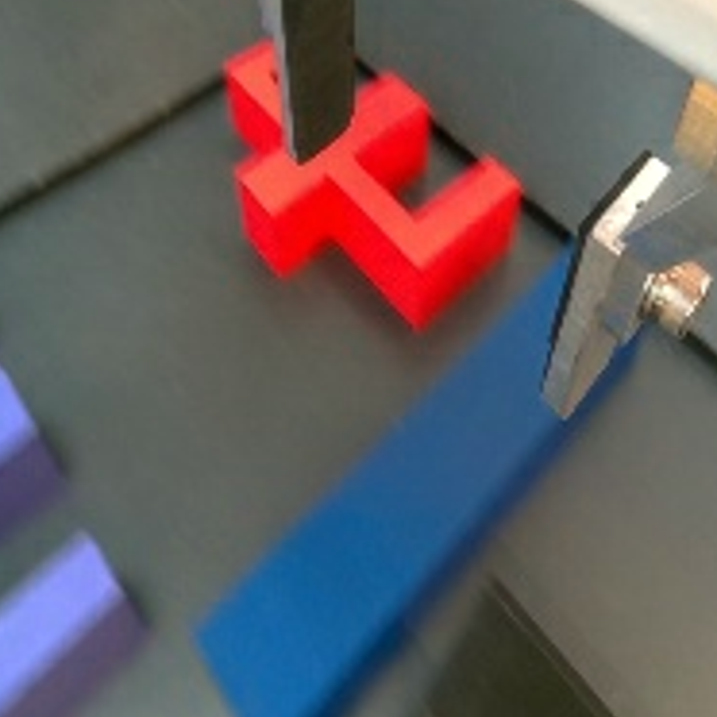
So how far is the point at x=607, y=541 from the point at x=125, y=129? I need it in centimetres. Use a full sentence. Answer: The actual distance between the point at x=607, y=541 and the point at x=125, y=129 is close to 29.6 centimeters.
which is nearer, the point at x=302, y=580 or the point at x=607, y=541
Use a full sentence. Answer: Comparing how far the point at x=302, y=580 and the point at x=607, y=541 are from the camera, the nearer is the point at x=302, y=580.
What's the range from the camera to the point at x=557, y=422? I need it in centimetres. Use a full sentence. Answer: From the viewpoint of this photo, the point at x=557, y=422 is 21.6 centimeters away.
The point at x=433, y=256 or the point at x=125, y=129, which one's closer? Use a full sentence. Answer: Comparing the point at x=125, y=129 with the point at x=433, y=256, the nearer to the camera is the point at x=433, y=256.
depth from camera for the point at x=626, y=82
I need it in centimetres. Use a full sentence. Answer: The depth of the point at x=626, y=82 is 28.6 centimeters.
